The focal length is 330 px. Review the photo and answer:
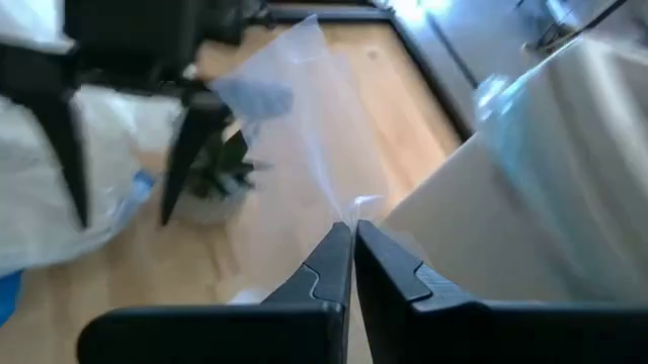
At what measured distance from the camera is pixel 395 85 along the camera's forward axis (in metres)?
0.62

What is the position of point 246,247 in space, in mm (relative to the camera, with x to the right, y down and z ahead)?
(-92, 77, 394)

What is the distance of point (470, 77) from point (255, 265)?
2.24 m

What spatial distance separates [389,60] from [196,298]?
54.1 cm

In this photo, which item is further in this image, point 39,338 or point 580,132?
point 39,338

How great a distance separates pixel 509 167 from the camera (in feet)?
0.84

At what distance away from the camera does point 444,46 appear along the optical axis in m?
2.26

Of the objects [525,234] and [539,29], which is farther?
[539,29]

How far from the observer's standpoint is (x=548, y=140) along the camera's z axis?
0.764 ft

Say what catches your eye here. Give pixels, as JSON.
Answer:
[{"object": "clear crinkled plastic wrapper", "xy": [304, 121]}]

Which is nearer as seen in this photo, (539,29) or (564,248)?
(564,248)

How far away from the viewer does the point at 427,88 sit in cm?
64.6

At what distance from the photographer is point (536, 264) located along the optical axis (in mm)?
245

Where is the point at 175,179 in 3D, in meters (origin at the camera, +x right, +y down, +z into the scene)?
(-0.089, -0.002, 0.197)

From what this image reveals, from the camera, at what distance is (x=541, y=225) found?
9.36 inches

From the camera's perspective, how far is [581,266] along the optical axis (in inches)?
8.62

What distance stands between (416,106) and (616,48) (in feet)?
1.26

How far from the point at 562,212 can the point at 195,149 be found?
0.25 metres
